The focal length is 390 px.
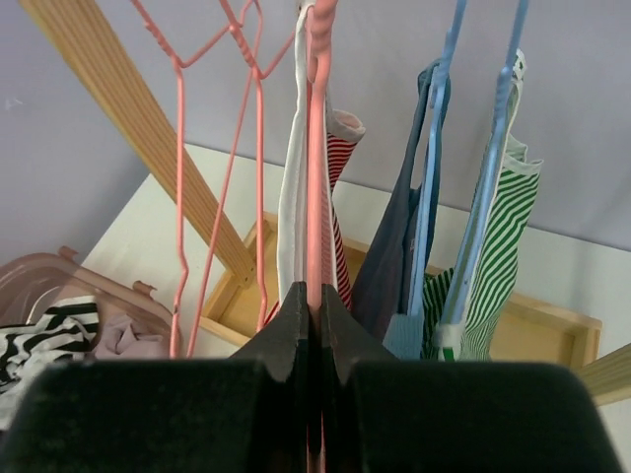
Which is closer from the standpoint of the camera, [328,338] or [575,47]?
[328,338]

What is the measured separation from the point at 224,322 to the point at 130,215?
0.356m

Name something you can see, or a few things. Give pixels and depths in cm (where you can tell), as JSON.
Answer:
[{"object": "black-and-white striped garment", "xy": [29, 344], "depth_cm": 59.6}, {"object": "blue hanger", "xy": [431, 151]}, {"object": "pink hanger", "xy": [315, 147]}]

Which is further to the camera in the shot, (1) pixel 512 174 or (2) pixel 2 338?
(2) pixel 2 338

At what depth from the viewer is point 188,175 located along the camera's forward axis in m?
0.467

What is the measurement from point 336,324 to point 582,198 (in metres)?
0.639

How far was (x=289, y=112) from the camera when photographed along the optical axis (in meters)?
0.692

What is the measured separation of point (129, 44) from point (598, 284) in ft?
3.014

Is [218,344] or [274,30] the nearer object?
[274,30]

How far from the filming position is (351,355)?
0.261ft

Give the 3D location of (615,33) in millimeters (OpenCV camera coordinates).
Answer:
(304, -212, 392)

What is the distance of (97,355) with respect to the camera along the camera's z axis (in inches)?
23.57

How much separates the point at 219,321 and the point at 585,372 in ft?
1.775

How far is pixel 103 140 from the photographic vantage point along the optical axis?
0.808 metres

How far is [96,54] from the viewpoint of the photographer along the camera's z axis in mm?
315

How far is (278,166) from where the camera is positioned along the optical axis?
846 millimetres

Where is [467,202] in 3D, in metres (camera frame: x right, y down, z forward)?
(0.271, -0.070, 0.704)

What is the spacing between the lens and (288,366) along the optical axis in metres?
0.072
